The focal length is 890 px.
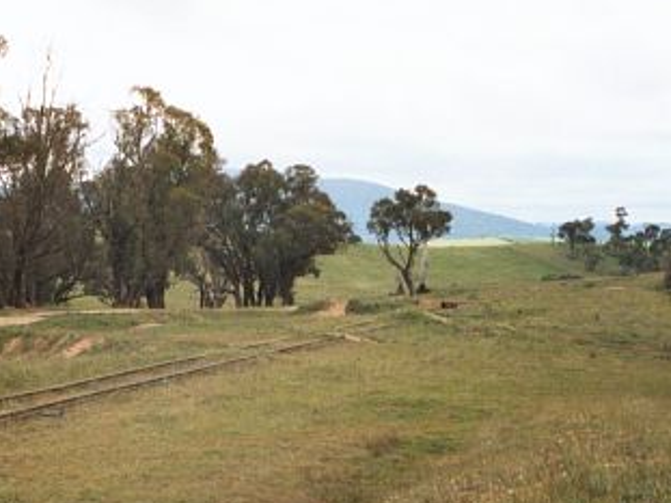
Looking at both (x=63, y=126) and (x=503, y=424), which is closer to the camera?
(x=503, y=424)

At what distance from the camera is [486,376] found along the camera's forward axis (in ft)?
86.8

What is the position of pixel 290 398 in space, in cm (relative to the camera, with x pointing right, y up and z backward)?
(-110, -352, -2114)

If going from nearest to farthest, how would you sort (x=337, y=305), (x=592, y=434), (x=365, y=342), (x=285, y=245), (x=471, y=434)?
(x=592, y=434), (x=471, y=434), (x=365, y=342), (x=337, y=305), (x=285, y=245)

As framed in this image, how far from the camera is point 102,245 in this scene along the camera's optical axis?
69666 mm

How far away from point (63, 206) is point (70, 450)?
42836mm

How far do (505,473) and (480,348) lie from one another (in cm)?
2103

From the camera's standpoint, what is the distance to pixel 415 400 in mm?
21749

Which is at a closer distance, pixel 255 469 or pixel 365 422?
pixel 255 469

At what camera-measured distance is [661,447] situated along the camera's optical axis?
12.3 m

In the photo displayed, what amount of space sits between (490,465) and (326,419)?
6.11 meters

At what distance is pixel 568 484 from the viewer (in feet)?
33.5

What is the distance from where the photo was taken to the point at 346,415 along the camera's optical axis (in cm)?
1953

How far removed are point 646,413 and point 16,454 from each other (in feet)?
37.2

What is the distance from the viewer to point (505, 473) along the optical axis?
12022 mm

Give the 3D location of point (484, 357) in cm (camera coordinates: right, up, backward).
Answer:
(490, -361, -3085)

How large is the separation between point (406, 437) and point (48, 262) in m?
49.2

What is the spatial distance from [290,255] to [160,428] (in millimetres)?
54972

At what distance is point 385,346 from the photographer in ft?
106

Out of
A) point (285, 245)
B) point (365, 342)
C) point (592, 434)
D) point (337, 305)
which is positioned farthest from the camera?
point (285, 245)

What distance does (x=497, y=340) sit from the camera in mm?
35049

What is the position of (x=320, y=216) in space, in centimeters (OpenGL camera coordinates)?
(-137, 266, -7122)

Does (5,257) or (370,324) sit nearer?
(370,324)
